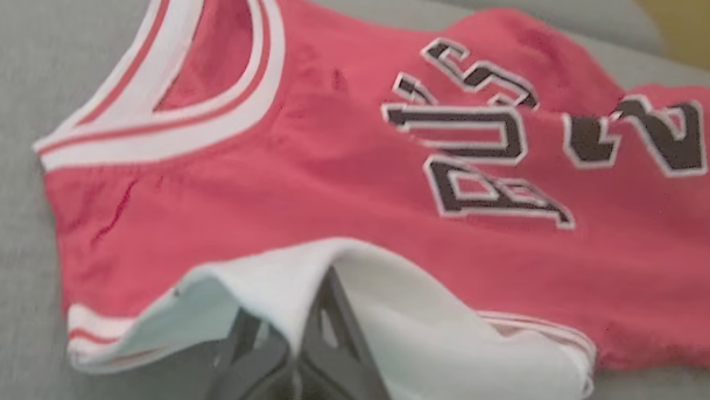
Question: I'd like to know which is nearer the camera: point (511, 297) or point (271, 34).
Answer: Point (511, 297)

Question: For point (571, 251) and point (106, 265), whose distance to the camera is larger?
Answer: Point (571, 251)

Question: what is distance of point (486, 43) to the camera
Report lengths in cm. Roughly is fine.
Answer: About 30 cm

